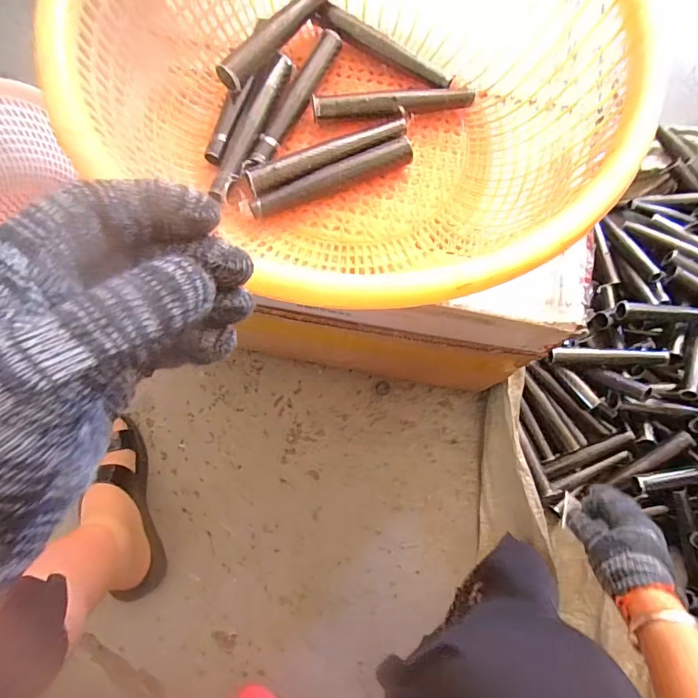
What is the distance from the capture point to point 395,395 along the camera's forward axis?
2.143ft

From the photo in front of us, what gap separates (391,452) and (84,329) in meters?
0.560

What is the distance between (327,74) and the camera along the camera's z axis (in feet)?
1.408

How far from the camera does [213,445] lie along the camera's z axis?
64.0 cm

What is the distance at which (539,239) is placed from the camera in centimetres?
26.0

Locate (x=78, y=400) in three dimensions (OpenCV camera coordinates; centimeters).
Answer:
(-7.2, 1.4, 12.0)

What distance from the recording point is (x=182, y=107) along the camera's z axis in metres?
0.400

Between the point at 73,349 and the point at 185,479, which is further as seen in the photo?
the point at 185,479

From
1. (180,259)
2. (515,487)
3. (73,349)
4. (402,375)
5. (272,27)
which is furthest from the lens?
(402,375)

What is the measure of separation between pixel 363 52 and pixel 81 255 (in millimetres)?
395

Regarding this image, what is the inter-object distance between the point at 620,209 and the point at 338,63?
51.3 centimetres

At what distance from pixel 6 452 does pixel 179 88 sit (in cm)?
39.0

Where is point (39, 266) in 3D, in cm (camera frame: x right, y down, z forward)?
(-9.3, -2.5, 13.4)

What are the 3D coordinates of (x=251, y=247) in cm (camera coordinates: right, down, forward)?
(-8.4, -8.7, 38.4)

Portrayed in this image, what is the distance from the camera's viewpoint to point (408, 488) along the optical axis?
628mm

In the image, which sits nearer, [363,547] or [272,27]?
[272,27]

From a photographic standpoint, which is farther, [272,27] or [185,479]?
[185,479]

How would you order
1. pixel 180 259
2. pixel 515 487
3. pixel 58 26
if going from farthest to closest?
pixel 515 487, pixel 58 26, pixel 180 259

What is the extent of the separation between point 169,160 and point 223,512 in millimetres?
455

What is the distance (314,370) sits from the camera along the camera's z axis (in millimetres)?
662

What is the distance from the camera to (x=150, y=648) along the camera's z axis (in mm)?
572

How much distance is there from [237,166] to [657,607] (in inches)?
20.42

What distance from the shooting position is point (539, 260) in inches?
10.25
